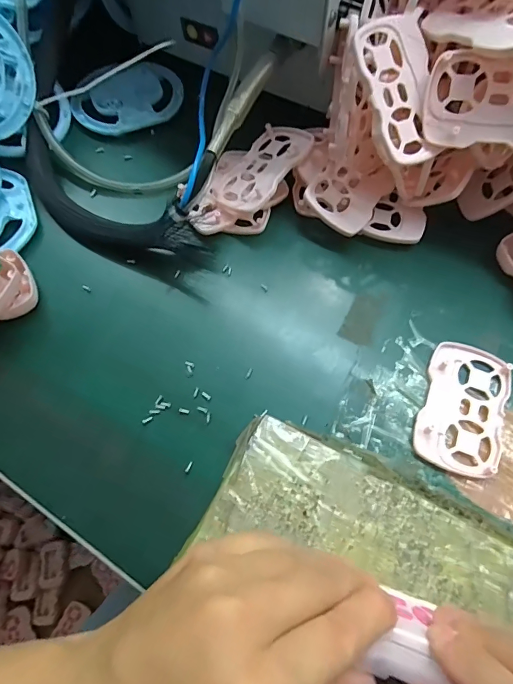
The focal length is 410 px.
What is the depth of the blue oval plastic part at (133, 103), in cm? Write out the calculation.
Opposite edges: (82, 126), (179, 78)
Real size ≈ 10.3 cm
Apparent size = √((179 - 82)² + (126 - 78)²) = 108 px
Distance from the camera = focal length · real size / apparent size = 410 · 10.3 / 108 = 39.1 cm
